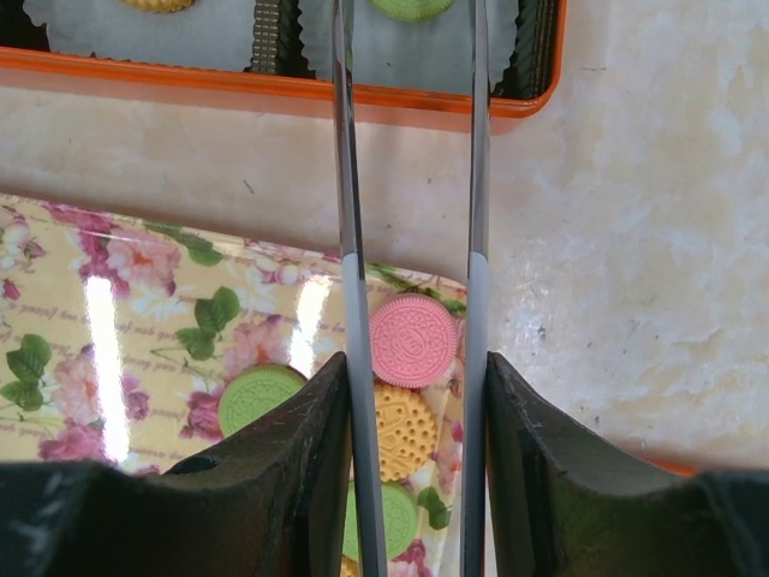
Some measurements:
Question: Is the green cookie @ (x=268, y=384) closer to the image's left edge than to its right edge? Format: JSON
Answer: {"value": "yes"}

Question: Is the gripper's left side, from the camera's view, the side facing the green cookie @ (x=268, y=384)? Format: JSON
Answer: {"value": "yes"}

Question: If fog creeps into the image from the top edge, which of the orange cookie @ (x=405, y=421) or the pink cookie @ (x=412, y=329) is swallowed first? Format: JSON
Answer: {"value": "the pink cookie"}

